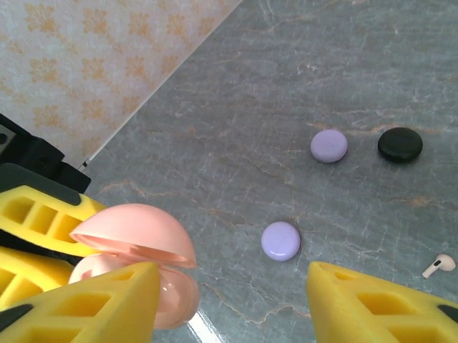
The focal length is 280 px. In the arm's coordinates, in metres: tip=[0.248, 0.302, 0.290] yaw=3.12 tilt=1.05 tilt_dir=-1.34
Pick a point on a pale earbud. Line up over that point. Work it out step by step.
Pale earbud: at (444, 262)
Spot straight below the gripper: (330, 316)
Offset right in the picture ≈ 0.122 m
Offset up in the picture ≈ 0.046 m
Picture right, in the arm's axes = (cos(yaw), sin(yaw)) = (cos(3.12), sin(3.12)) = (-1.000, 0.022)
Picture up, in the arm's axes = (-sin(yaw), cos(yaw)) = (-0.022, -1.000)
Move = offset right * picture right + offset up * picture up = 0.122 * (-1.000, 0.022) + 0.046 * (-0.022, -1.000) = (-0.123, -0.043) m
Target = tip + move = (0.248, 0.302) + (-0.123, -0.043) = (0.125, 0.259) m
Distance to move = sqrt((-0.123)^2 + (-0.043)^2) = 0.130 m
Lined up to begin with (within 0.02 m)? 0.130 >= 0.02, so no
